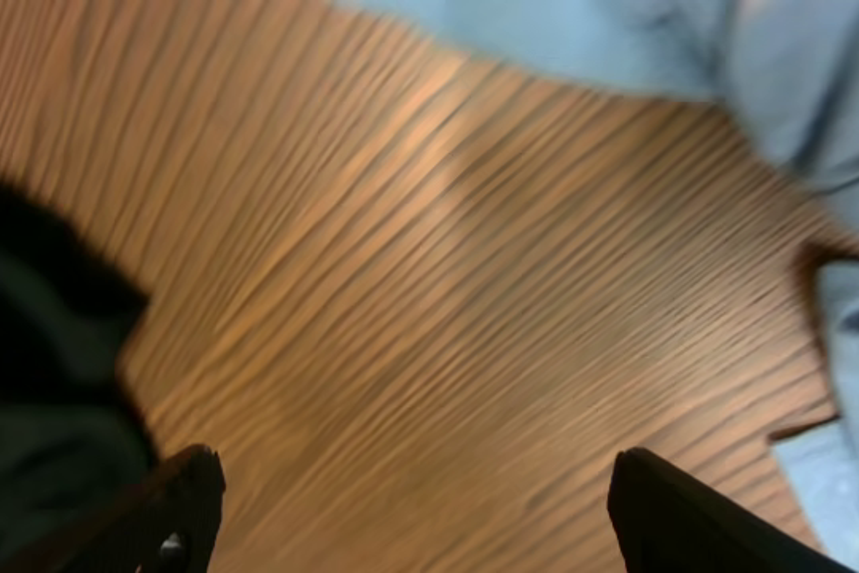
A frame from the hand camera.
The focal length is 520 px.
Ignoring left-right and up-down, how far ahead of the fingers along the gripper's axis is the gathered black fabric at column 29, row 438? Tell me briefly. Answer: 15.1 cm more.
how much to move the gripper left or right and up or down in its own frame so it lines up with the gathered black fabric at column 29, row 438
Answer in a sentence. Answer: The gripper should go 21.7 cm to the left and 12.6 cm down.
